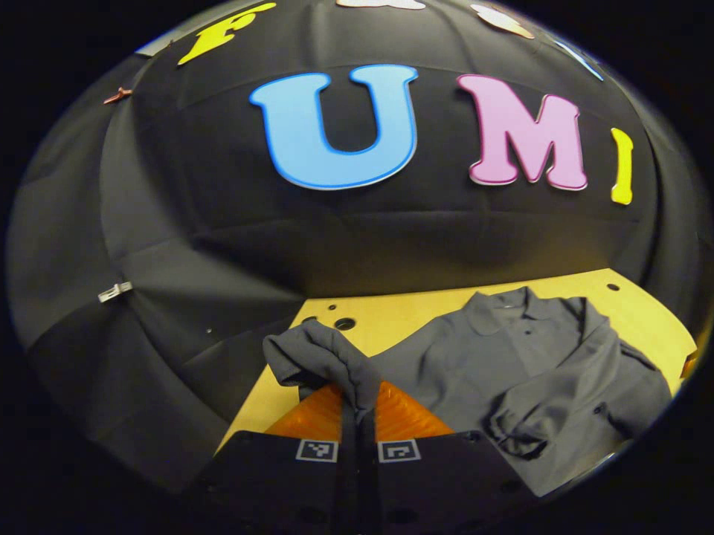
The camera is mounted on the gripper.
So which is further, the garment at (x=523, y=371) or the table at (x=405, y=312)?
table

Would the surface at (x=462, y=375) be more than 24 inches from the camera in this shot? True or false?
False

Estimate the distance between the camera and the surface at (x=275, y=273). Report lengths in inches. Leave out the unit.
22.7

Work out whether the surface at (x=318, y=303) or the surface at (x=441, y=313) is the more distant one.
surface at (x=318, y=303)

